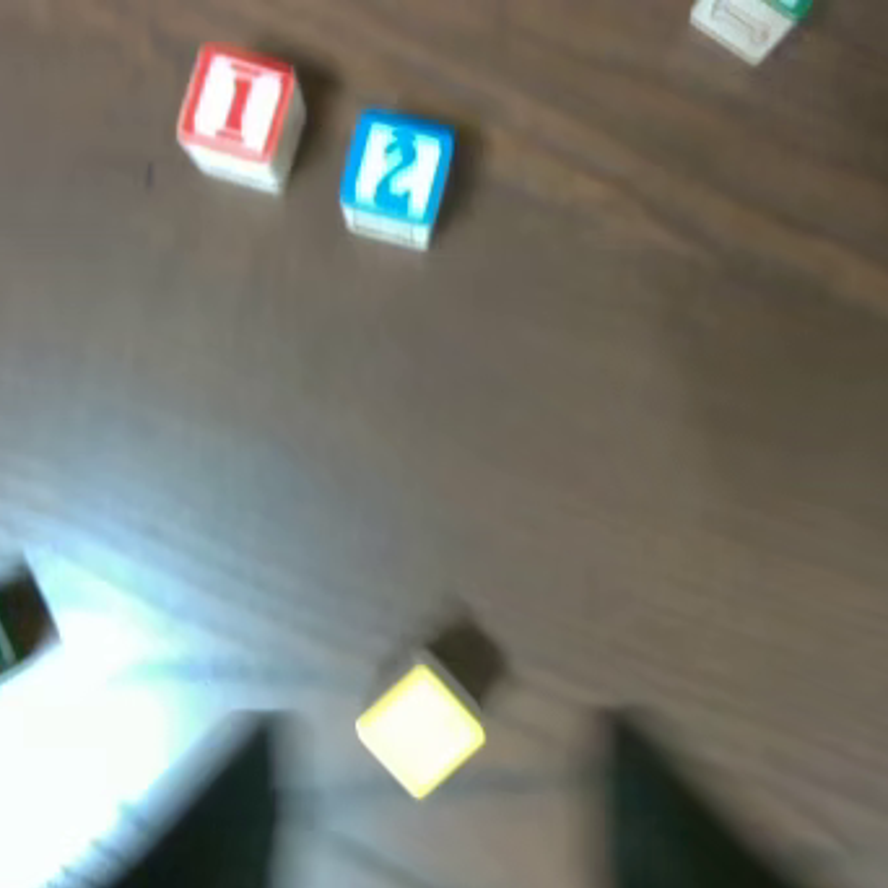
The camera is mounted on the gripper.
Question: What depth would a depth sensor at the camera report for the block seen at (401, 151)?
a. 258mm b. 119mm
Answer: a.

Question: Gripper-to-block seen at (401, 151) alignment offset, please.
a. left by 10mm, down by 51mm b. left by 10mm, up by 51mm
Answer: b.

